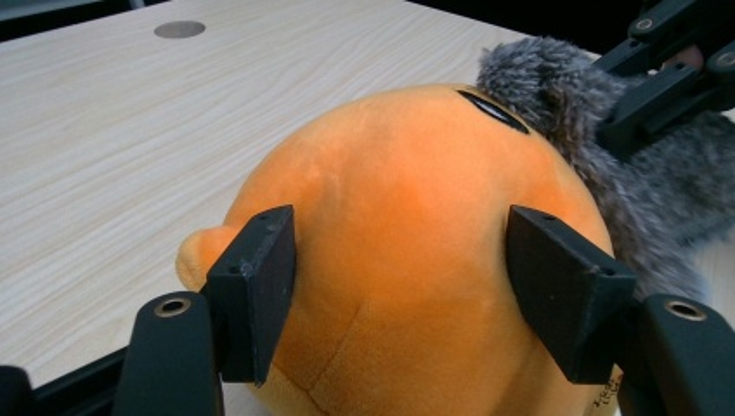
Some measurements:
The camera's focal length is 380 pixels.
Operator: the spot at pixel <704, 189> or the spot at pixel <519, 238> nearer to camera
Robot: the spot at pixel <519, 238>
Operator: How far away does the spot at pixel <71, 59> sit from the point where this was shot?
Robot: 330 millimeters
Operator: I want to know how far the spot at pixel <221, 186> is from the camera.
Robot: 226 millimeters
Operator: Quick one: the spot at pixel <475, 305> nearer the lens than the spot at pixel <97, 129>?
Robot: yep
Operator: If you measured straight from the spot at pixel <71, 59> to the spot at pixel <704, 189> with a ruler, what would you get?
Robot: 449 millimeters
